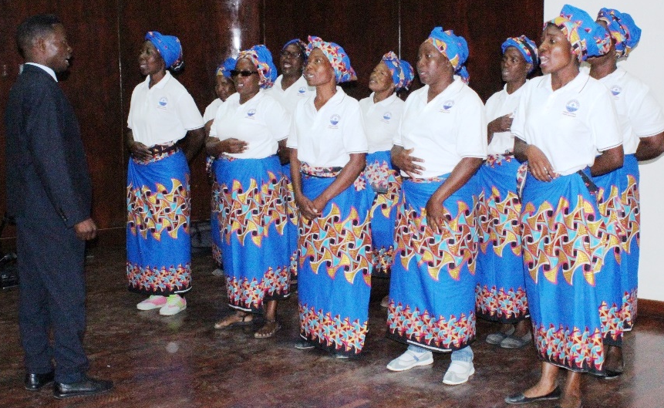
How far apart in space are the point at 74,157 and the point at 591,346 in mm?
2545

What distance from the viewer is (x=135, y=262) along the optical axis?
5388mm

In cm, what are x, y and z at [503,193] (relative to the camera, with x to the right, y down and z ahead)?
(101, -6, 445)

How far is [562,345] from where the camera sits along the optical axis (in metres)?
3.45

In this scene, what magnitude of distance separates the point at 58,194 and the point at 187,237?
6.45 ft

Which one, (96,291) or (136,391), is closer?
(136,391)

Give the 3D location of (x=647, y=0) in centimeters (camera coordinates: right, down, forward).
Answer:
(208, -134, 498)

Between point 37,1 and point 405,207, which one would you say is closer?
point 405,207

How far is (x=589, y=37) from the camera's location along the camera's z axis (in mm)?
3363

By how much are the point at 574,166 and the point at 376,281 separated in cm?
326

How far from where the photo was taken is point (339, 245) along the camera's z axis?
4161mm

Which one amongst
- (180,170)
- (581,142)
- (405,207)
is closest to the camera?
(581,142)

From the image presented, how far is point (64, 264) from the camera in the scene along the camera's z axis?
358 cm

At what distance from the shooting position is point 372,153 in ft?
17.7

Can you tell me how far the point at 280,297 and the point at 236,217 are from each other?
0.60 metres

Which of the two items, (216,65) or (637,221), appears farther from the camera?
(216,65)

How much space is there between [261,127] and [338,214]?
0.88 m

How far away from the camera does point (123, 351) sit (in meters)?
4.45

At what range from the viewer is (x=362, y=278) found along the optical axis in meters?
4.22

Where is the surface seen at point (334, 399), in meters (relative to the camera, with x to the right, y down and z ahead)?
(0.01, 0.95, 3.68)

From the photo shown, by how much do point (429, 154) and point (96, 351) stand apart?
2.27 meters

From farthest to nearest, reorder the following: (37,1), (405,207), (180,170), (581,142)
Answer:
(37,1), (180,170), (405,207), (581,142)

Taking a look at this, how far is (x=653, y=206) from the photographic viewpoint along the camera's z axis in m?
5.08
